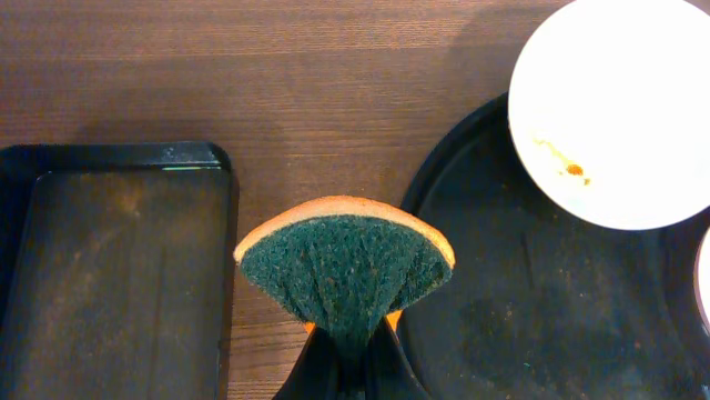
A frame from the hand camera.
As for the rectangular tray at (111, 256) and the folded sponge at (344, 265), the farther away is the rectangular tray.
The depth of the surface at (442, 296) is 10.9 inches.
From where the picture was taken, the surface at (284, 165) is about 12.2 inches away.
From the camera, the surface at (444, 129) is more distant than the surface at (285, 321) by 1.7 inches.
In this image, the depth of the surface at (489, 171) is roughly 11.9 inches.
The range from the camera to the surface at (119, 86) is 13.1 inches.
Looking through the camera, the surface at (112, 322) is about 10.8 inches away.
